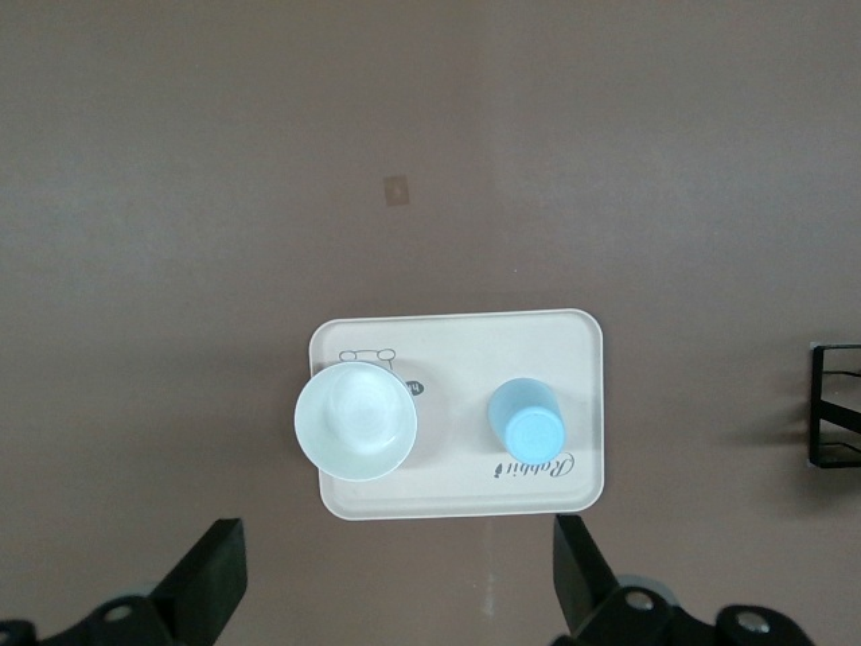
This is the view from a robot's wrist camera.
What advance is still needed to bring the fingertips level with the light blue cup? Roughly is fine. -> 306 mm
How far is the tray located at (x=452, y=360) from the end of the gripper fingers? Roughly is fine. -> 391 mm
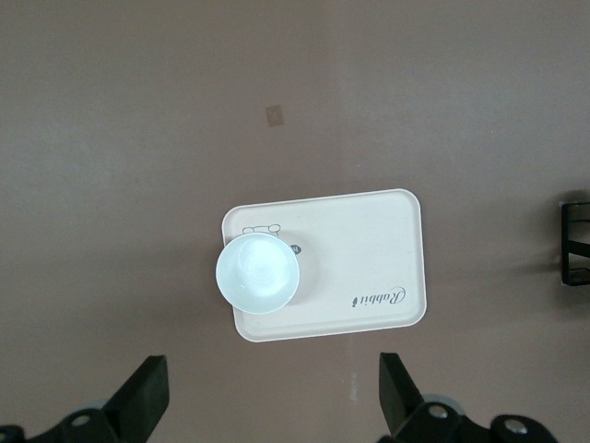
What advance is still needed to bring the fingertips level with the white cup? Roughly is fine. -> 386 mm
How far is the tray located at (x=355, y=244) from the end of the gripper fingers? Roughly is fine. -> 411 mm
